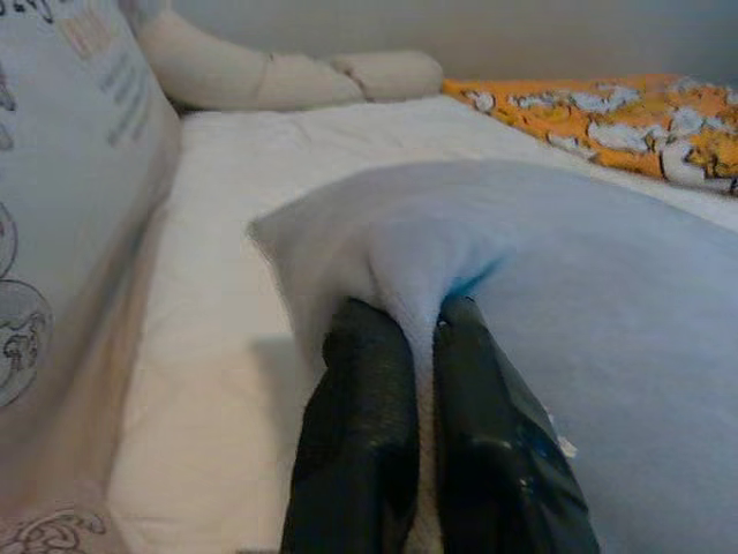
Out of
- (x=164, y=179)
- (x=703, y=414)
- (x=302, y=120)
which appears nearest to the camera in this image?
(x=703, y=414)

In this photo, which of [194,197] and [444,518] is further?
[194,197]

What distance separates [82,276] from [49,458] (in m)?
0.138

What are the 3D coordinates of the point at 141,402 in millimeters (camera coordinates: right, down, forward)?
(-188, 98, 378)

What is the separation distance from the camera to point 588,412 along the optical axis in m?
0.089

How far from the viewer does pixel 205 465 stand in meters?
0.332

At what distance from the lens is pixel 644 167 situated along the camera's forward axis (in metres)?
0.801

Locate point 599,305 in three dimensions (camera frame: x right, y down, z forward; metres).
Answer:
(0.055, 0.006, 0.115)

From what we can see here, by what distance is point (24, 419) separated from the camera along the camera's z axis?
0.926 feet

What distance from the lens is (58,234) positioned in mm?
349

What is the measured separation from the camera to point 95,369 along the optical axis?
378mm

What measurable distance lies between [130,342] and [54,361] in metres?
0.114

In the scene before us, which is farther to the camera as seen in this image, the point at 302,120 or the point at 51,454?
the point at 302,120

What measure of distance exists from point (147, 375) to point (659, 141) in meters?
0.985

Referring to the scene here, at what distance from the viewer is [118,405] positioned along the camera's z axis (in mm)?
369

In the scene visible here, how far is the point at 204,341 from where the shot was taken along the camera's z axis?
43.8 centimetres

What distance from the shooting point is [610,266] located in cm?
13.2

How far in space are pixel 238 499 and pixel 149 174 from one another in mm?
437

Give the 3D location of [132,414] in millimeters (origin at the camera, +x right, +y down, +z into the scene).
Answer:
(-189, 105, 367)

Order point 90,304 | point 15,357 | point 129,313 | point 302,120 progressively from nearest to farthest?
1. point 15,357
2. point 90,304
3. point 129,313
4. point 302,120

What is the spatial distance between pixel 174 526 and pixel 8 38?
408 millimetres

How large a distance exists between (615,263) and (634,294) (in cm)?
1.4

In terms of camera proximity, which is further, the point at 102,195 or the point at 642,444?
the point at 102,195
